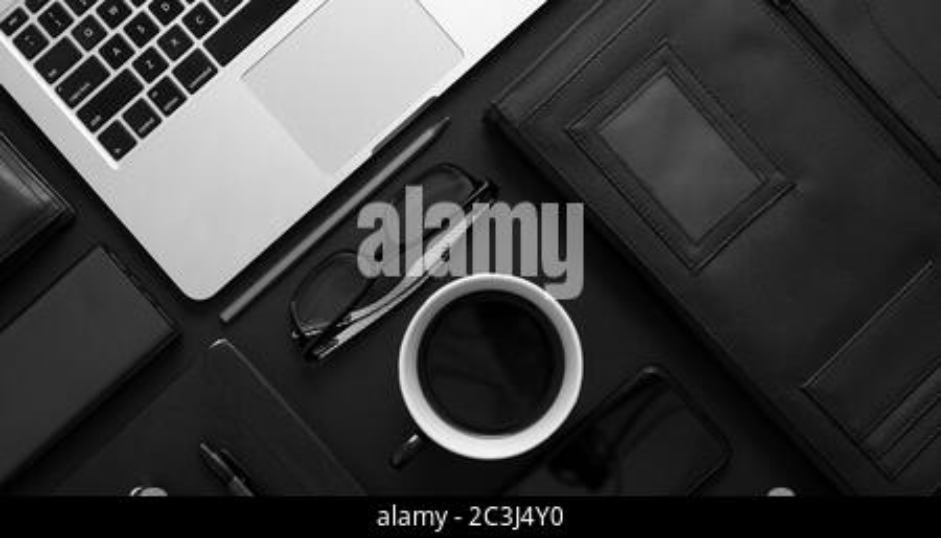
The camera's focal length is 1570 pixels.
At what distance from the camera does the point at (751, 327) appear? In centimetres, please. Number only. 86.3
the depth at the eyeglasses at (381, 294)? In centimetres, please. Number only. 89.8
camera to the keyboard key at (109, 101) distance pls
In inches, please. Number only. 33.9
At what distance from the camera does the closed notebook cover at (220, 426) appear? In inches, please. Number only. 34.6
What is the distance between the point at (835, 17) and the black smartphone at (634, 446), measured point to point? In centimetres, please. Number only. 26.2
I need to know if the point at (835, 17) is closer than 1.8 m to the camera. Yes.
